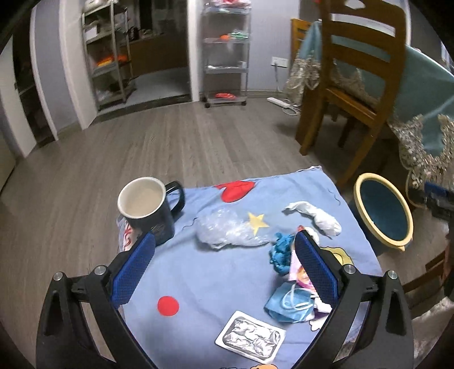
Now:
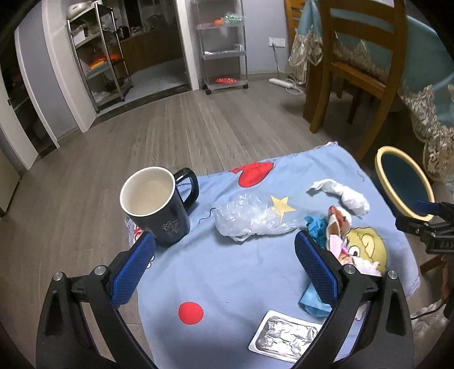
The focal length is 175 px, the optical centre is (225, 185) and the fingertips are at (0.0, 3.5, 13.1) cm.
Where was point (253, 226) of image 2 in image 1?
[228, 237]
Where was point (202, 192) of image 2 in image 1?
[188, 203]
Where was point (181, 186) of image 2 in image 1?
[170, 196]
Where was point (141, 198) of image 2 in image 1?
[135, 202]
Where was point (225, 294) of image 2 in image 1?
[199, 293]
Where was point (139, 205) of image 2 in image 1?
[133, 208]
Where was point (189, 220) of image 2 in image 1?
[174, 225]
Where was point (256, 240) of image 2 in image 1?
[230, 249]
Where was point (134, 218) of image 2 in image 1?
[128, 220]
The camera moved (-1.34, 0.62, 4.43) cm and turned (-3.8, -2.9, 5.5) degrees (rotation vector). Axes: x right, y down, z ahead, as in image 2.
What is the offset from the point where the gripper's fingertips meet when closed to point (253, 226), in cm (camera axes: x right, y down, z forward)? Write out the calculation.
Match in image 1: (228, 237)
Lens distortion: small
With the camera's turn undone = (228, 237) rotated by (3.8, 2.9, -5.5) degrees = (241, 224)
Shift in x = 241 - 253 = -12 px
Pixels from centre = 241 - 225 = 16 px
Depth = (focal length × move right - pixels from centre × move ahead) / shift = (175 × (-1.34) - 16 × 4.43) / (-12) = (-234.5 - 70.88) / (-12) = -305.38 / (-12) = 25.4 cm
Right of the camera ≈ 4.2 cm
Down from the camera ≈ 6.1 cm
Offset = (right, down, depth) - fingertips = (4.2, 6.1, 25.4) - (0.0, 3.5, 13.1) = (4.2, 2.6, 12.3) cm
Would closing now pinch that exact spot? no
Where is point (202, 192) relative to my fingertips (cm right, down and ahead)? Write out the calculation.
Match in image 1: (188, 203)
Lens distortion: small
With the camera's turn undone = (188, 203) rotated by (3.8, 2.9, -5.5) degrees = (199, 194)
Shift in x = 199 - 202 = -3 px, too small to triangulate
Estimated depth ≈ 32.6 cm
Right of the camera = (x - centre x) × depth / focal length = (202 - 225) × 32.6 / 175 = -4.3 cm
Down from the camera = (y - centre y) × depth / focal length = (192 - 185) × 32.6 / 175 = 1.3 cm
Offset = (right, down, depth) - fingertips = (-4.3, 1.3, 32.6) - (0.0, 3.5, 13.1) = (-4.3, -2.2, 19.5) cm
Would closing now pinch that exact spot? no
